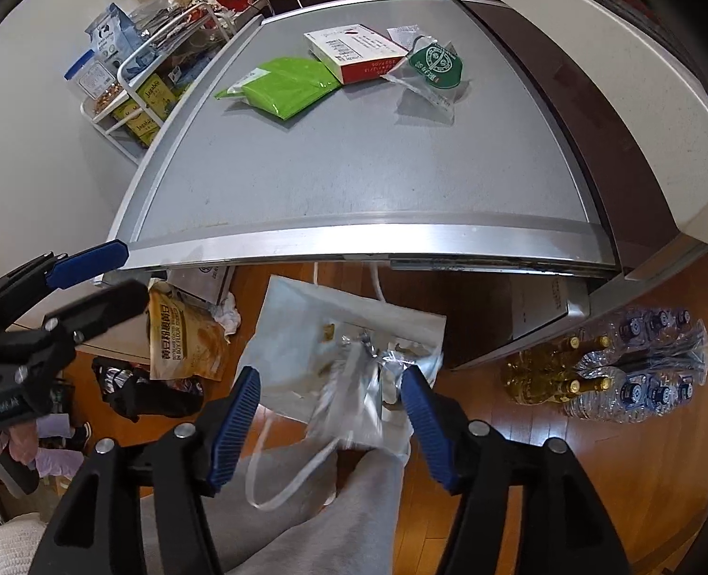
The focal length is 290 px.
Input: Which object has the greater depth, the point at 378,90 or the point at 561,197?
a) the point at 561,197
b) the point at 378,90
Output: b
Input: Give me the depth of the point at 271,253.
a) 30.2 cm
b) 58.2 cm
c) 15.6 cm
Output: c
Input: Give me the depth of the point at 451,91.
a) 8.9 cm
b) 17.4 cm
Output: b
